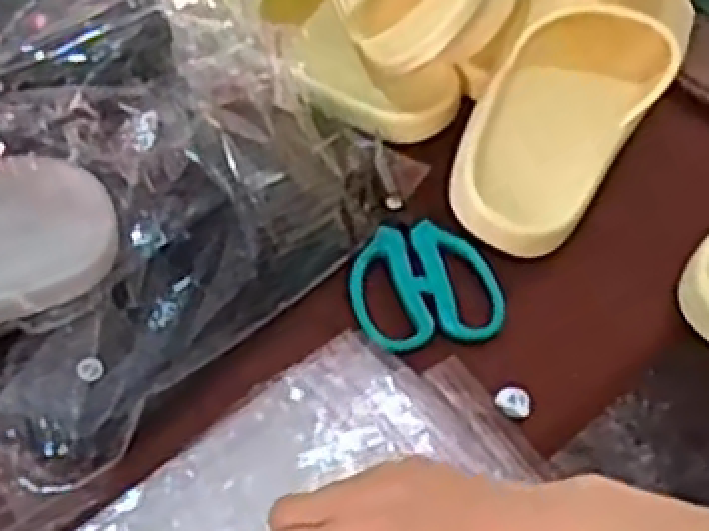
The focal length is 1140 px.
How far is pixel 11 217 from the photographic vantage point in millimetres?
594

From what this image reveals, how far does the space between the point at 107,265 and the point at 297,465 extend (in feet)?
0.502

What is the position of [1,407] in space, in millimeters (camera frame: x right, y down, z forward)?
(-180, 72, 567)

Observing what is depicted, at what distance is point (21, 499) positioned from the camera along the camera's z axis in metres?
0.548

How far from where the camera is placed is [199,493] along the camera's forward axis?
0.564 metres

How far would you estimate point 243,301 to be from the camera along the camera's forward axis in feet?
2.018

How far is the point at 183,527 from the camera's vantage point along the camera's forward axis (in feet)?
1.806

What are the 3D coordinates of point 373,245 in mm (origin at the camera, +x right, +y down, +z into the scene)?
(11, -12, 686)

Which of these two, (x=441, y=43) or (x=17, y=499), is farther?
(x=441, y=43)

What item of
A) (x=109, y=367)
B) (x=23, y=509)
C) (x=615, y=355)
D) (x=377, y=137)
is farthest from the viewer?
(x=377, y=137)

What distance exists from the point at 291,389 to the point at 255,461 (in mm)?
44

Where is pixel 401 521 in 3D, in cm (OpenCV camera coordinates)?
(2.0, 10.9, 48.2)

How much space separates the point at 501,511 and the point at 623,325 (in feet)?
0.786

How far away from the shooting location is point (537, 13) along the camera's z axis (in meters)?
0.762

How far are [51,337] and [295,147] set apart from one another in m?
0.174

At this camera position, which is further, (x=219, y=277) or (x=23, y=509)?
(x=219, y=277)

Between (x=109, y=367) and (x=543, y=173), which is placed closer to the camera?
(x=109, y=367)

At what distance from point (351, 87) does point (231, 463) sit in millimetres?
309

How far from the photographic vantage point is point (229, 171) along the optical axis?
621 mm

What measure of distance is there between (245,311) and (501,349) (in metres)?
0.149

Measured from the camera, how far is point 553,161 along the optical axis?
706 mm

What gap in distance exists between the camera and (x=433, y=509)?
479 millimetres

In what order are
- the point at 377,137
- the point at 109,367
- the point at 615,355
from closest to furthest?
the point at 109,367 → the point at 615,355 → the point at 377,137
